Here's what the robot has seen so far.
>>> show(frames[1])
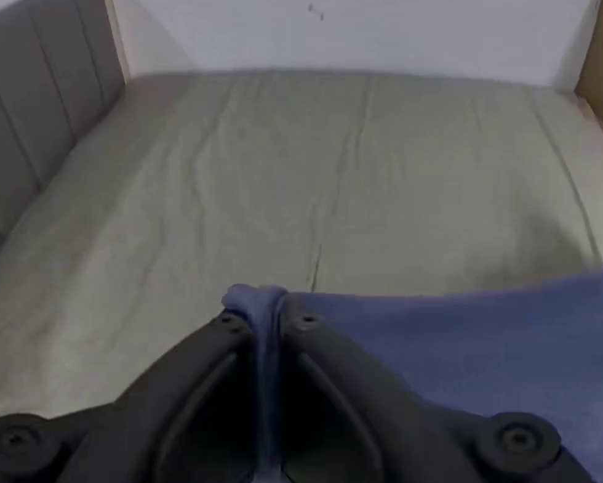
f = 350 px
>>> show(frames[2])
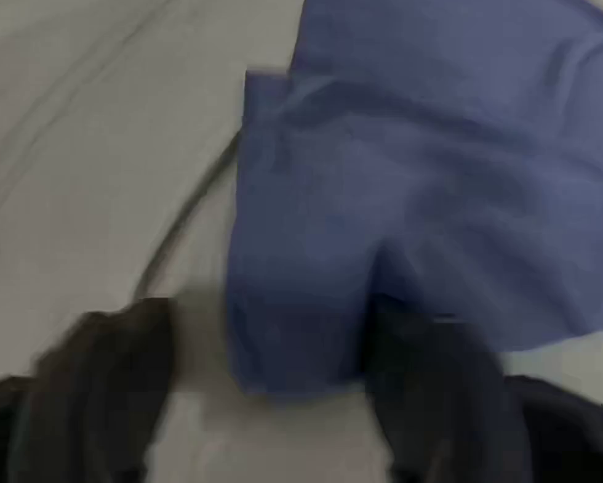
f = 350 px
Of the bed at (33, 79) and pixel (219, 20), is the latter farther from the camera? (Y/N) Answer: Y
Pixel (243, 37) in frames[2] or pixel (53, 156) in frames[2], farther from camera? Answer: pixel (243, 37) in frames[2]
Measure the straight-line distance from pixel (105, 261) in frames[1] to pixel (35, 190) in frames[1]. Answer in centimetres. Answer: 28.0
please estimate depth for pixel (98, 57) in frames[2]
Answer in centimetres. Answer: 11.5
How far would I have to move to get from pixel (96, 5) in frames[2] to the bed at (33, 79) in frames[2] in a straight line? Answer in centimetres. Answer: 5.2
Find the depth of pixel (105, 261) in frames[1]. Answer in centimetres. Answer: 49.1
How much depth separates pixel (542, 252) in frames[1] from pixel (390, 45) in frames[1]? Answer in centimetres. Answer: 33.7
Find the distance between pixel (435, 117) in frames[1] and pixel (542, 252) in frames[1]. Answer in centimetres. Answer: 40.4
